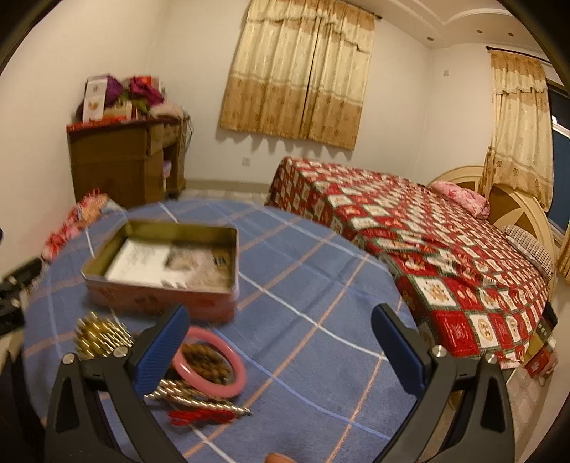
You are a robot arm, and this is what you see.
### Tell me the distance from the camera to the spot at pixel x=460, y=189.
Approximately 1.43 meters.

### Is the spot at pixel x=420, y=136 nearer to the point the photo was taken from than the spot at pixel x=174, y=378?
No.

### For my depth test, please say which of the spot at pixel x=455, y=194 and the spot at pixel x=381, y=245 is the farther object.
The spot at pixel x=455, y=194.

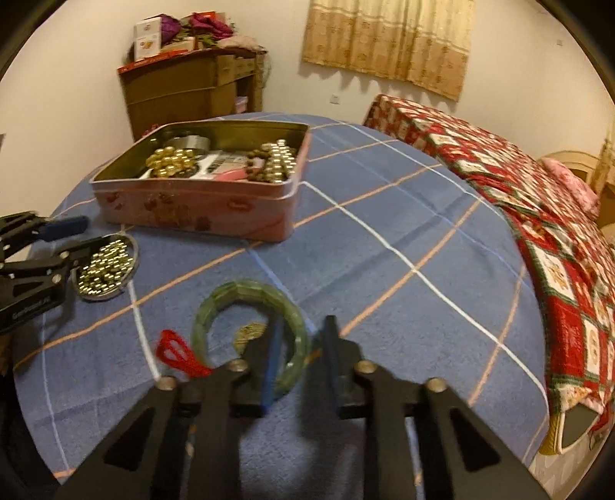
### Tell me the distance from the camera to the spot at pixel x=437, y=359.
Approximately 0.12 meters.

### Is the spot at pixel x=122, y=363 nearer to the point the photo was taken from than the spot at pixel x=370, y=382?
No.

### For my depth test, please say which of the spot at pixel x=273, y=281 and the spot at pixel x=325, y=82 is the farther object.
The spot at pixel x=325, y=82.

